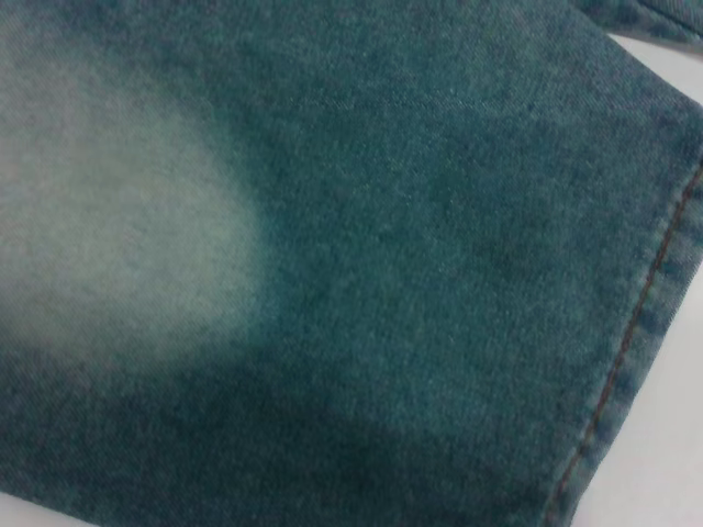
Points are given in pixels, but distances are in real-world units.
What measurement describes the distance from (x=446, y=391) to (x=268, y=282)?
0.210ft

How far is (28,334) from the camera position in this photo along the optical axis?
0.194 metres

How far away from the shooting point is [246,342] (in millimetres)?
200

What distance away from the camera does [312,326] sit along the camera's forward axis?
20.3cm

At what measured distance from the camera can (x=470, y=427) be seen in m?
0.203

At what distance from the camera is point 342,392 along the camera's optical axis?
20.0 cm

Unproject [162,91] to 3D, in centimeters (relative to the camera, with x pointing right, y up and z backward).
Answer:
(-6.2, 5.5, -21.1)

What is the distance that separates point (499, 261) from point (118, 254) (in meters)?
0.118

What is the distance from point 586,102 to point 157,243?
0.481 ft

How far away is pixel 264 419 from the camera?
0.197 m

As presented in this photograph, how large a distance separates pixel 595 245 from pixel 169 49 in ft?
0.493

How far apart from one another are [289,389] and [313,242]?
1.80 inches

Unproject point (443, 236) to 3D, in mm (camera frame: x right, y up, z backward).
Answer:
(27, 9, -214)

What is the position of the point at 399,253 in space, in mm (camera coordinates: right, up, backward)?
(13, 4, -211)

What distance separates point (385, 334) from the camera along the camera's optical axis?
205 millimetres

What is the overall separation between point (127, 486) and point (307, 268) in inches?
3.17

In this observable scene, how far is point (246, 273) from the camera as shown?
0.204 metres

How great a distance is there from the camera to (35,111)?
20.5cm
